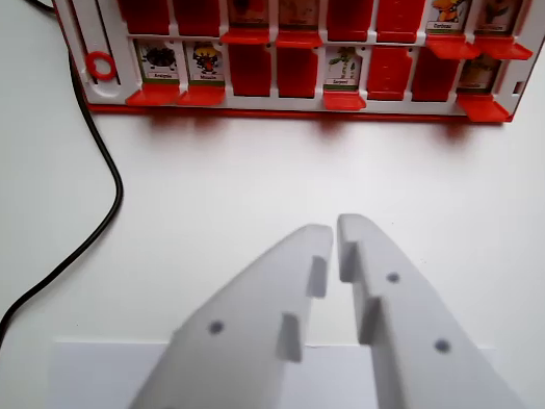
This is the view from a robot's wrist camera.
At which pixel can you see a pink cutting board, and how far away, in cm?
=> I can't answer that: there isn't a pink cutting board in the photo.
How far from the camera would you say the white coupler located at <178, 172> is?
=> I can't see the white coupler here.
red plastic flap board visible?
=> Yes.
